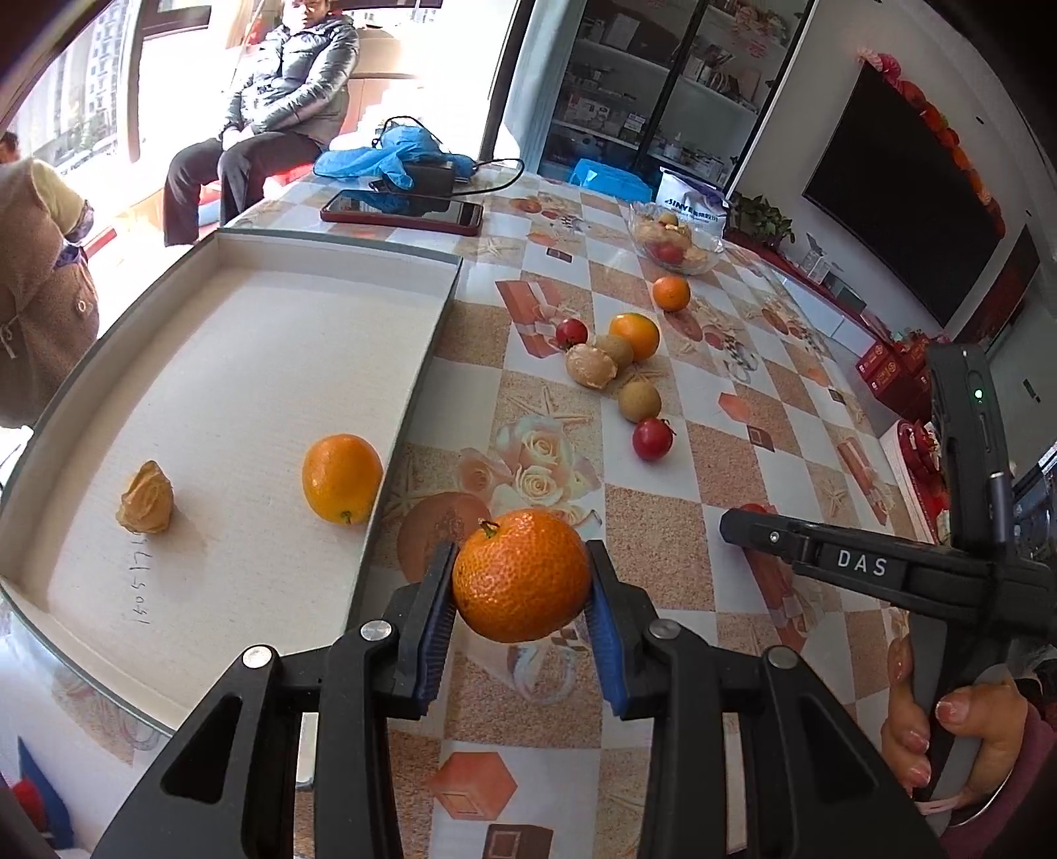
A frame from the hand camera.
toward the tangerine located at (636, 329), the camera-relative depth direction for the orange fruit located at (522, 573): farther
The vertical direction in the picture that takes the tangerine to the orange fruit located at (522, 573) is down.
The tangerine lies, in relation to the tray located at (269, 341), on the right side of it in the image.
